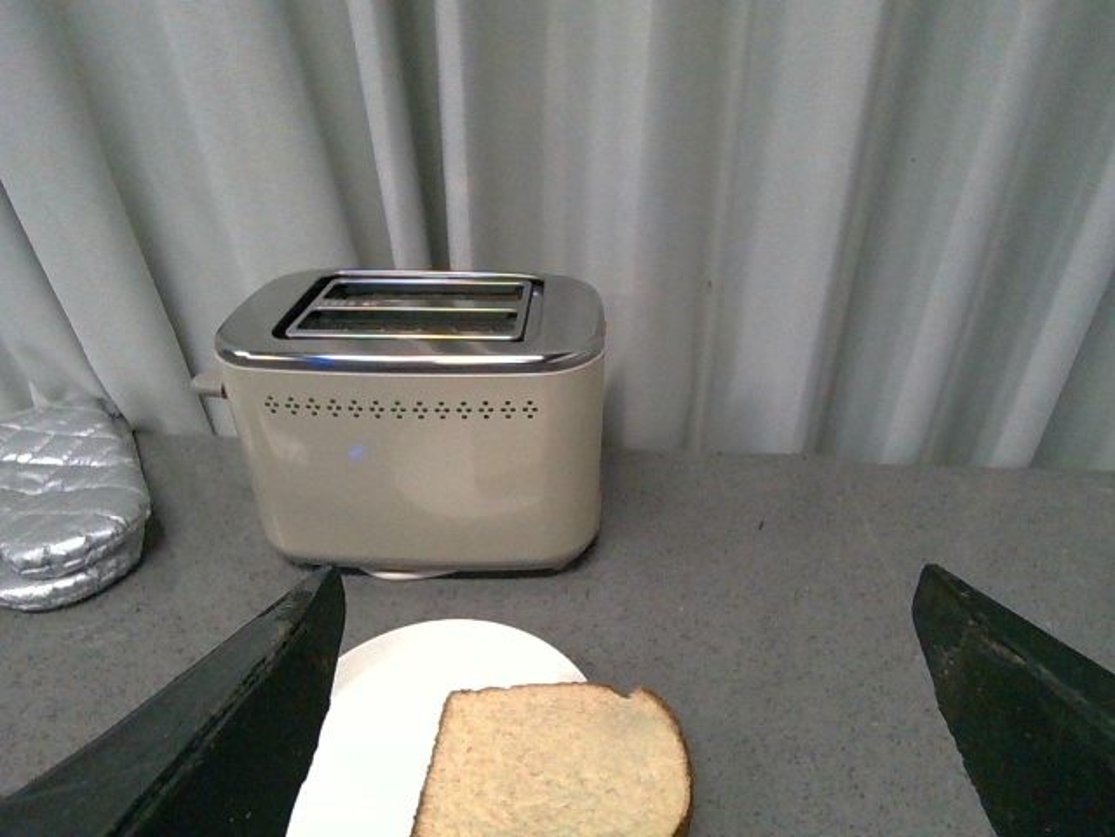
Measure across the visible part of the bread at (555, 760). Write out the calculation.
Physical size: about 13.4 cm
Edges: (431, 760), (687, 760)
Size in pixels = 687 - 431 = 256 px
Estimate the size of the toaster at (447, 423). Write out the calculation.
Physical size: about 23.9 cm
Edges: (236, 423), (601, 423)
Size in pixels = 601 - 236 = 365 px
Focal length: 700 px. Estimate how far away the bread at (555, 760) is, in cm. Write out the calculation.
Depth = focal length * physical size / size in pixels = 700 * 13.4 / 256 = 36.6 cm
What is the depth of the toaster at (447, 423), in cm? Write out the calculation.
Depth = focal length * physical size / size in pixels = 700 * 23.9 / 365 = 45.8 cm
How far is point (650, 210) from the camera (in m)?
0.561
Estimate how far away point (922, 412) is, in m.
0.626
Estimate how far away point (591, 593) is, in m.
0.499
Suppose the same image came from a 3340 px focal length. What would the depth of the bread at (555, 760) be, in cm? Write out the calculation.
Depth = focal length * physical size / size in pixels = 3340 * 13.4 / 256 = 174.8 cm
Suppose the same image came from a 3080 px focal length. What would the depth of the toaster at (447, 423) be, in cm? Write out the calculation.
Depth = focal length * physical size / size in pixels = 3080 * 23.9 / 365 = 201.7 cm
